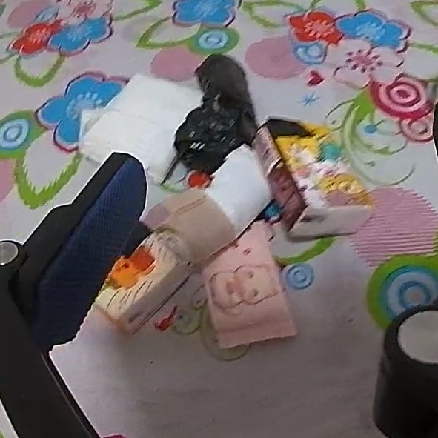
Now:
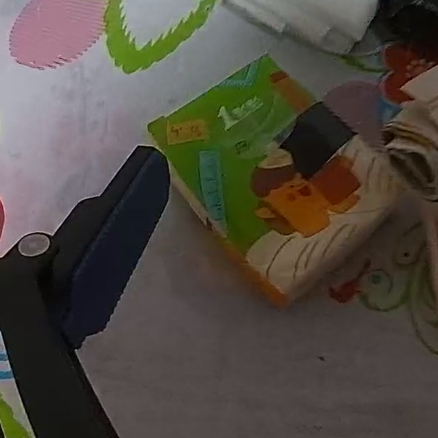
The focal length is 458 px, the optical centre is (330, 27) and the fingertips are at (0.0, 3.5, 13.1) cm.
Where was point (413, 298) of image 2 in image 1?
[203, 326]
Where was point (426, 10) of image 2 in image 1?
[199, 150]
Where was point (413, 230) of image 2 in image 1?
[201, 288]
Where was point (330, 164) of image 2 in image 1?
[138, 250]
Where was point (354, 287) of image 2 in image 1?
[169, 322]
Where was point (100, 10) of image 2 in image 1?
[11, 168]
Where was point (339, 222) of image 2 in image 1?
[142, 280]
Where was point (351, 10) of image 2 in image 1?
[158, 155]
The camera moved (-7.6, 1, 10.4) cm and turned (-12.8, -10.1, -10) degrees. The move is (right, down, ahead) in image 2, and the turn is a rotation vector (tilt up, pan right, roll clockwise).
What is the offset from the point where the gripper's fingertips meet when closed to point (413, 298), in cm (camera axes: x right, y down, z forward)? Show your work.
In image 1: (203, 326)
Lens distortion: too large to triangulate
Depth by eye: about 12.6 cm
Right of the camera: about 2.6 cm
Down from the camera: about 8.6 cm
Offset = (right, down, depth) - fingertips = (2.6, 8.6, 12.6) - (0.0, 3.5, 13.1) = (2.6, 5.1, -0.5) cm
Between the fingers? no
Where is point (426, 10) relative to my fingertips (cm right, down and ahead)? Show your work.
In image 1: (199, 150)
Lens distortion: too large to triangulate
Depth by eye: about 18.0 cm
Right of the camera = (x - centre x) * depth / focal length = (426 - 330) * 18.0 / 458 = 3.8 cm
Down from the camera = (y - centre y) * depth / focal length = (10 - 27) * 18.0 / 458 = -0.7 cm
Offset = (right, down, depth) - fingertips = (3.8, -0.7, 18.0) - (0.0, 3.5, 13.1) = (3.8, -4.2, 4.9) cm
Between the fingers? no
